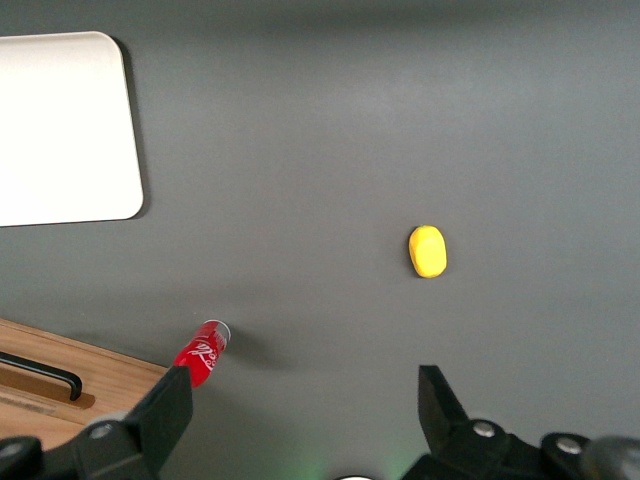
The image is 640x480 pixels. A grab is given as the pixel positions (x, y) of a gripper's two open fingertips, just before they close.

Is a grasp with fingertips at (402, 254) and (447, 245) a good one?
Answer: Yes

